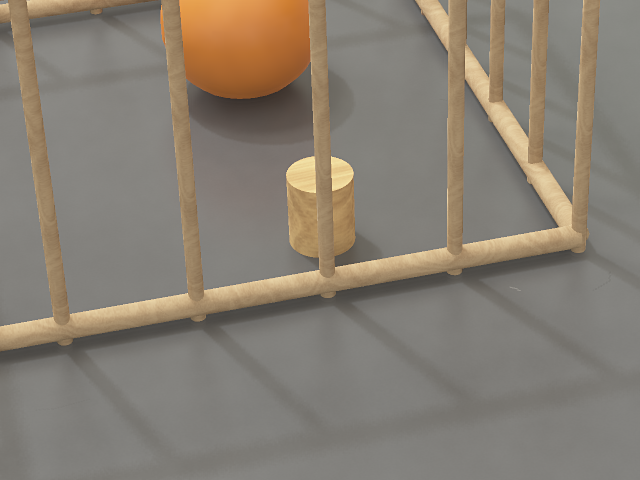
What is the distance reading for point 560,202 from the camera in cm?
75.9

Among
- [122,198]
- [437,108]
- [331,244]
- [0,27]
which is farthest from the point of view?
[0,27]

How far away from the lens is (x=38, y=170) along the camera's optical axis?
666mm

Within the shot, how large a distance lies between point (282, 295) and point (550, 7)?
0.27 metres

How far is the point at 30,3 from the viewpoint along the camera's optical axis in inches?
35.96

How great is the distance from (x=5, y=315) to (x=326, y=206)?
0.13 meters

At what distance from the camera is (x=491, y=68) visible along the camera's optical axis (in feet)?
2.67

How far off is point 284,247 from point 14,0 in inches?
7.00

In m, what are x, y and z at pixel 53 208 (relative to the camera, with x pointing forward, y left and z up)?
(0.677, 0.095, 0.011)

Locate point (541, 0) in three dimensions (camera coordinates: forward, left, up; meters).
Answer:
(0.739, -0.087, 0.094)

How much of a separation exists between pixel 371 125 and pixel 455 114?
138 millimetres

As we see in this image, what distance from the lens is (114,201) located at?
0.79m

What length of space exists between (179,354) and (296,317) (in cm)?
4.8

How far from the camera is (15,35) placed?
63.5cm

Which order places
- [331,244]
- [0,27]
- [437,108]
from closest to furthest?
1. [331,244]
2. [437,108]
3. [0,27]

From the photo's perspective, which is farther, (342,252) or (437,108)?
(437,108)

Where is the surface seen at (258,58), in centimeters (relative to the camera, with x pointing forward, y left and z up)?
(81.6, 2.7, 7.8)

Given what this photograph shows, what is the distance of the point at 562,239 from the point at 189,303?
149 millimetres

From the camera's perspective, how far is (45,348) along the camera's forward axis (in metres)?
0.71

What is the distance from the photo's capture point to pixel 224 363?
699mm

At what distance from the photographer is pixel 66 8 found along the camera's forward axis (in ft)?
3.01

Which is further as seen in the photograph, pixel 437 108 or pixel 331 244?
pixel 437 108
